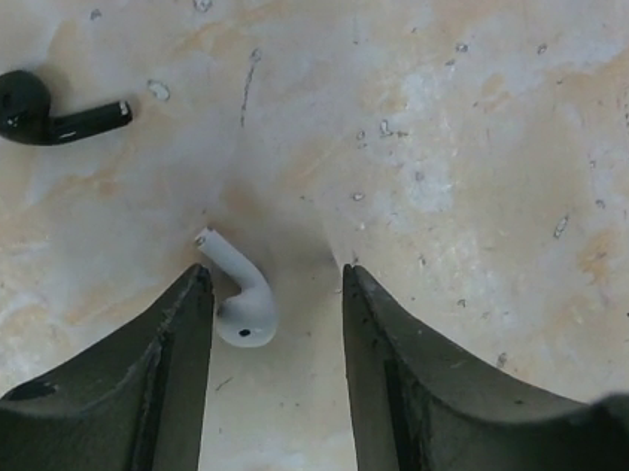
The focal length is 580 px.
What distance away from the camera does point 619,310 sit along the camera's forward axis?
178 mm

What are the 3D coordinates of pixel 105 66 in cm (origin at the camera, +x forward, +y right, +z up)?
(13.5, -5.0, 4.1)

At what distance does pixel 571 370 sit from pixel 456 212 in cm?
6.3

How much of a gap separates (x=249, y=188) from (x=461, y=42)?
6.6cm

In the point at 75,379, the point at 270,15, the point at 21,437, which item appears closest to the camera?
the point at 21,437

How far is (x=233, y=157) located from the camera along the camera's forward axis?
14.6cm

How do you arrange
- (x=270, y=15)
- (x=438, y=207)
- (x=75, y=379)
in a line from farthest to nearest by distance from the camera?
(x=438, y=207), (x=270, y=15), (x=75, y=379)

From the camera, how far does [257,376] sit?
162 millimetres

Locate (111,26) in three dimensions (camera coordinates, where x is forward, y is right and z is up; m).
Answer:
(0.133, -0.048, 0.050)

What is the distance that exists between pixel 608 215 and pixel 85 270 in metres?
0.144

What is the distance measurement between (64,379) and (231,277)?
76mm

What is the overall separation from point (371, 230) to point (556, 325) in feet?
0.210

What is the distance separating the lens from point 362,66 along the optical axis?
147 millimetres

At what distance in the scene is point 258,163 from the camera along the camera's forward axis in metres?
0.148

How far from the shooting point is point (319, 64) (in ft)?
0.474

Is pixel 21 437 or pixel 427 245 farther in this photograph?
pixel 427 245

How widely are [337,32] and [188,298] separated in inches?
2.96

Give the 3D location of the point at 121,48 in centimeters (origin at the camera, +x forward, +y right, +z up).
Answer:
(13.5, -4.6, 4.5)

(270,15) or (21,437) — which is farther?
(270,15)

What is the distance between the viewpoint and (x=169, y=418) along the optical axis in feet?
0.299

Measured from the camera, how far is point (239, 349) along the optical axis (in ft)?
0.520

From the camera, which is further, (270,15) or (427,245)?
(427,245)

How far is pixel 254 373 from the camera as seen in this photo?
0.161 meters
